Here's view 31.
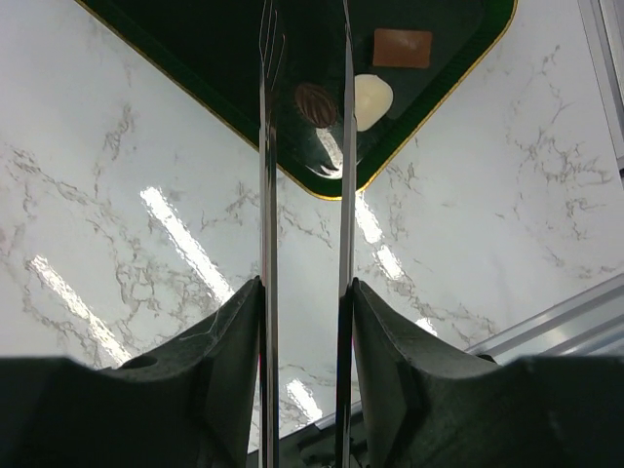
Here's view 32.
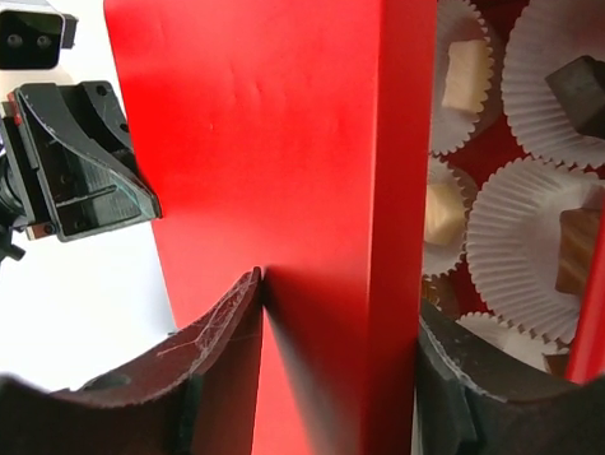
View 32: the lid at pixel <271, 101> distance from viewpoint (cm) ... 11.8
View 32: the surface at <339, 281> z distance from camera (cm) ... 10.1
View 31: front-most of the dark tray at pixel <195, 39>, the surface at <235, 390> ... surface at <235, 390>
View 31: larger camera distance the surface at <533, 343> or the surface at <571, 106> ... surface at <533, 343>
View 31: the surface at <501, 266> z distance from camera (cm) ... 31.5
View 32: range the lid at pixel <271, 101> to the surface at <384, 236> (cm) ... 4.9
